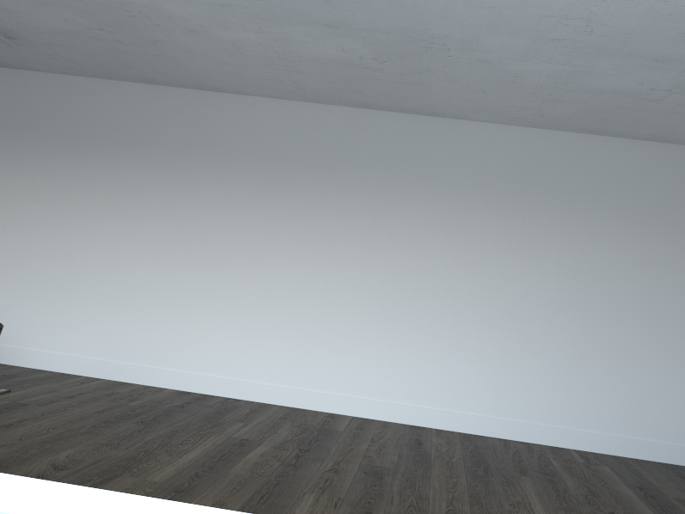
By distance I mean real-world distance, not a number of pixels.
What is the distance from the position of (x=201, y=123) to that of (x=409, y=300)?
2.95 m

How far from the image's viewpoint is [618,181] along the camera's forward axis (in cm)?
772

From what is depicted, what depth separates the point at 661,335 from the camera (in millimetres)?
7592

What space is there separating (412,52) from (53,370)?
5.20m

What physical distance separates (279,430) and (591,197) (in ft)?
12.8

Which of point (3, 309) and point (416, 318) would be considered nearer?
point (416, 318)

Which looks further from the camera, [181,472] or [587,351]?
[587,351]

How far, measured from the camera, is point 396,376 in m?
7.91

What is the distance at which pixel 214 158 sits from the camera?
27.1ft

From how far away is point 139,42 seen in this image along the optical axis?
680cm

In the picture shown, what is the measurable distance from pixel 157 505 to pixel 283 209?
19.2ft

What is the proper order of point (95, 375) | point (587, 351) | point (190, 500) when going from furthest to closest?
point (95, 375)
point (587, 351)
point (190, 500)

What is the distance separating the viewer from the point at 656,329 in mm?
7601

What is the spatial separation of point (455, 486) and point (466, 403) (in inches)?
90.2

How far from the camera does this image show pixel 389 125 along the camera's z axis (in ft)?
26.4

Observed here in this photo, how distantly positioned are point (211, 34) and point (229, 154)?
212 centimetres

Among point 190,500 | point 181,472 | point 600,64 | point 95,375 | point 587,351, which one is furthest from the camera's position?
point 95,375

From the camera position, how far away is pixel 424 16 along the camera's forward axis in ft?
16.8

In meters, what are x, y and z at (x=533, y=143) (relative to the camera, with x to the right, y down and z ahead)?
(1.99, -1.19, 7.85)

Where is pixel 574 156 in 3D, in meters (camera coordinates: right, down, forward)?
(2.40, -1.05, 7.79)

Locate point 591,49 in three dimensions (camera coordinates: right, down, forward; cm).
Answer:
(175, -146, 528)

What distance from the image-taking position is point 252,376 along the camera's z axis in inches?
319
